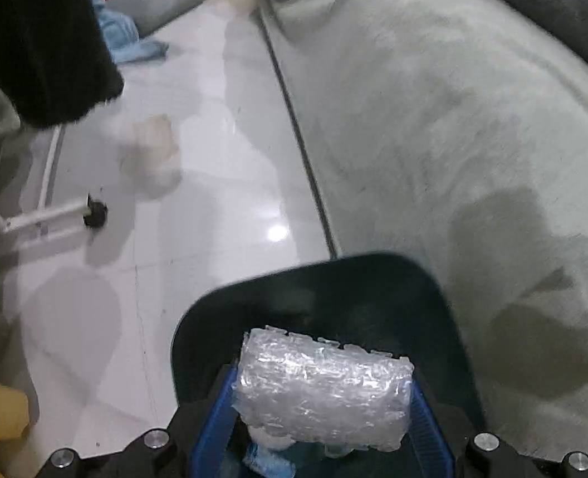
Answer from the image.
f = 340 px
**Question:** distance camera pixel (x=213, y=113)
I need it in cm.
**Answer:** 71.6 cm

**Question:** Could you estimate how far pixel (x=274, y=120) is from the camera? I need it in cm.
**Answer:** 72.4 cm

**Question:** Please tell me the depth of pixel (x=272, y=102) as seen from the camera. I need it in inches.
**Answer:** 29.6 in

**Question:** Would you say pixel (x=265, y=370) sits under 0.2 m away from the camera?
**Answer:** Yes

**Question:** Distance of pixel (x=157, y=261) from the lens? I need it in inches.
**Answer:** 21.4 in

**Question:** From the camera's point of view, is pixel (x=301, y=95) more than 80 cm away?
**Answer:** No

